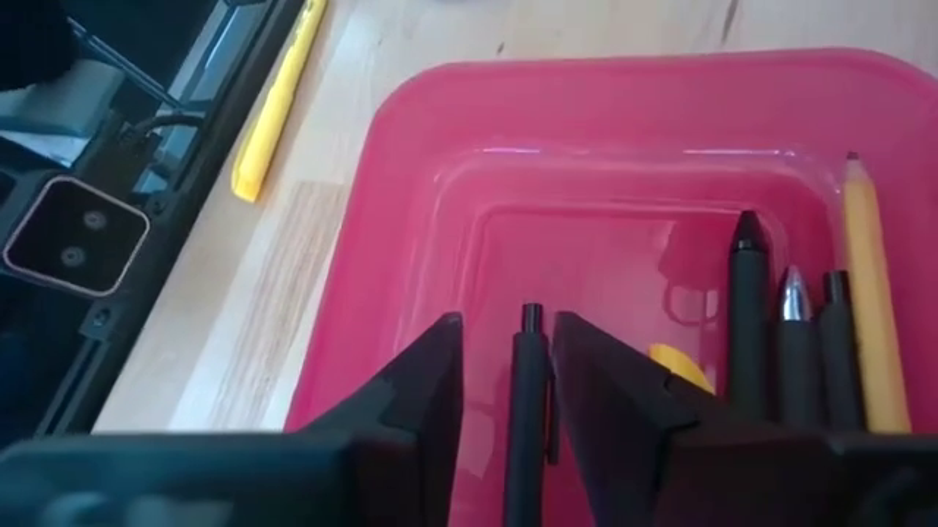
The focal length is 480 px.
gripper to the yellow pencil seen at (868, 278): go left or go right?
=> Right
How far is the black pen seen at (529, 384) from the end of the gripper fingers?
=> 1.9 cm
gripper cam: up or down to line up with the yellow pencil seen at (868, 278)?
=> Up
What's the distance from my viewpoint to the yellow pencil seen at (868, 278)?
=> 10.8 cm
